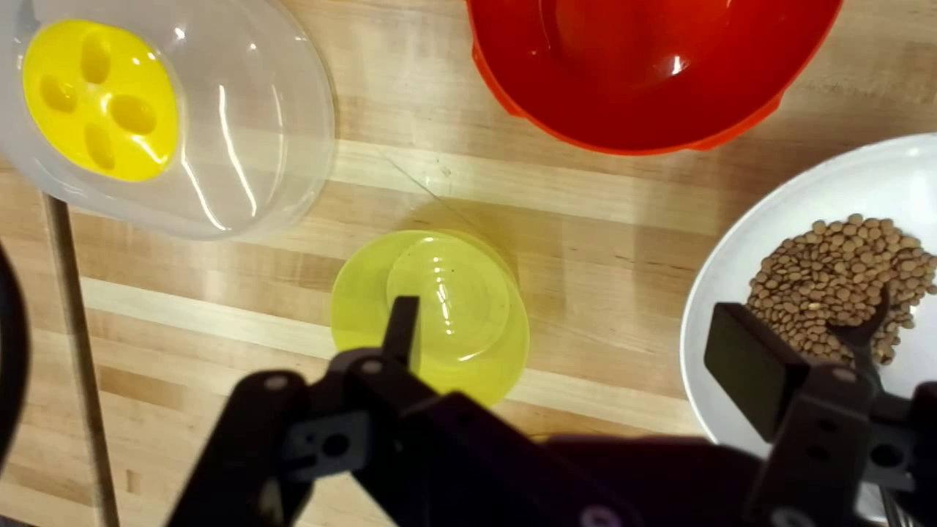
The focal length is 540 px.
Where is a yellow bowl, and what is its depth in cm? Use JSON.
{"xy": [454, 286], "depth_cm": 34.5}
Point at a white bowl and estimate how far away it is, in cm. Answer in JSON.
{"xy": [857, 183], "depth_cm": 25.0}
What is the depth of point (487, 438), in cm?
8.7
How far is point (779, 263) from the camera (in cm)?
28.0
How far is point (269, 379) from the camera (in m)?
0.106
